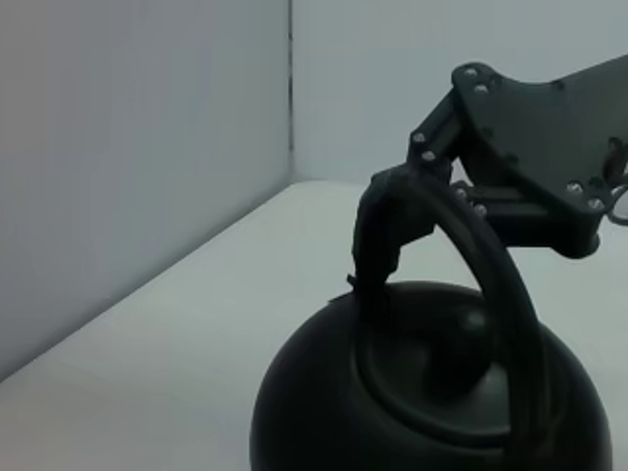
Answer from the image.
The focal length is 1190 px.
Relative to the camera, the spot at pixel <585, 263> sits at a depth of 0.810 metres.
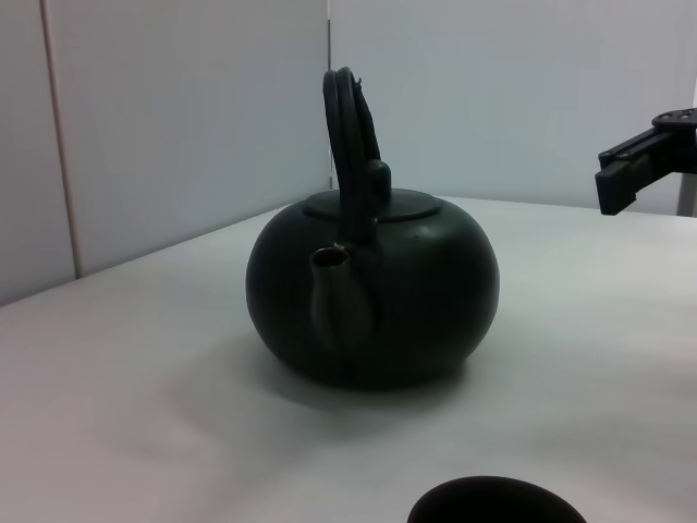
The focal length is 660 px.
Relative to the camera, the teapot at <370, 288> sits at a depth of 0.293 metres.
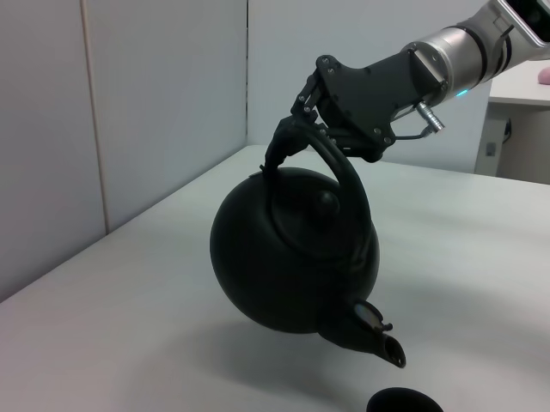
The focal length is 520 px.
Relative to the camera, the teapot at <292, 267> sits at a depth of 0.350 metres.
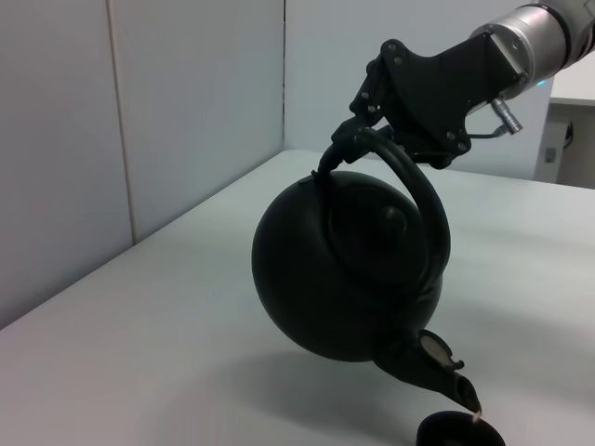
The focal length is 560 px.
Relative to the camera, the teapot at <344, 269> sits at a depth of 0.330 metres.
